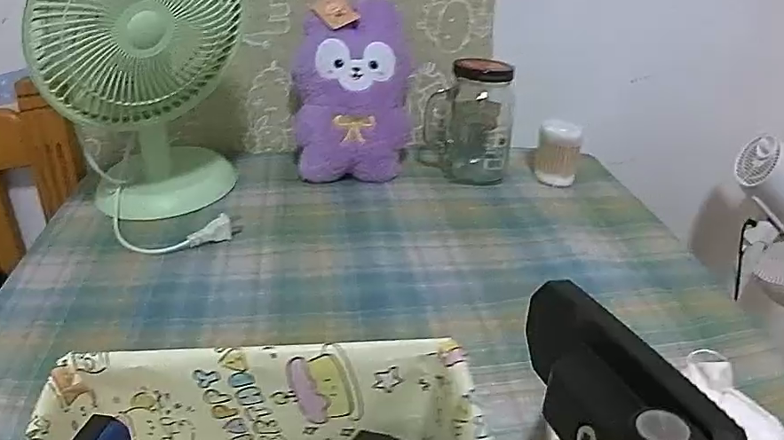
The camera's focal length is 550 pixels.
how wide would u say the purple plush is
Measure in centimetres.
12.6 centimetres
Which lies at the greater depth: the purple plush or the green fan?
The purple plush
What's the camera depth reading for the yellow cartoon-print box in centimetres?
25.4 centimetres
